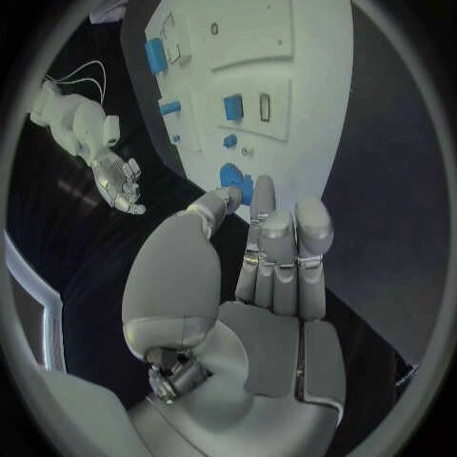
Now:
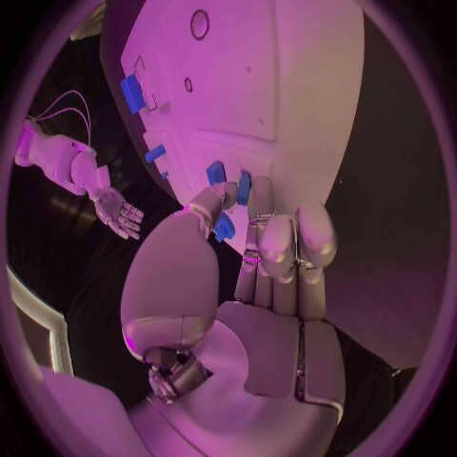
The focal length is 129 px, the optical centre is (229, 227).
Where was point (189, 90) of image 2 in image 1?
[215, 33]
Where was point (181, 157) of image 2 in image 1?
[195, 111]
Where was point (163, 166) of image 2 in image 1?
[175, 126]
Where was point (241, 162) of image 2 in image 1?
[260, 88]
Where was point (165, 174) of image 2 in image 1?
[175, 139]
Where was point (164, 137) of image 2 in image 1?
[180, 93]
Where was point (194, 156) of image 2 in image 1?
[210, 103]
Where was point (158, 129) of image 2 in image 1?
[175, 88]
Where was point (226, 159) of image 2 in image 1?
[245, 90]
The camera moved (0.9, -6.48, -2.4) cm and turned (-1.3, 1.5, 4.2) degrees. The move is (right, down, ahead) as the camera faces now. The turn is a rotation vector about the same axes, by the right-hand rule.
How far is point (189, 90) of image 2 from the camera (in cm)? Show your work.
Match in image 1: (215, 33)
Lens distortion: too large to triangulate
Depth by eye ≈ 9.9 cm
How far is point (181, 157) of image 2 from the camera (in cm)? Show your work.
Match in image 1: (195, 111)
Lens distortion: too large to triangulate
Depth by eye ≈ 21.0 cm
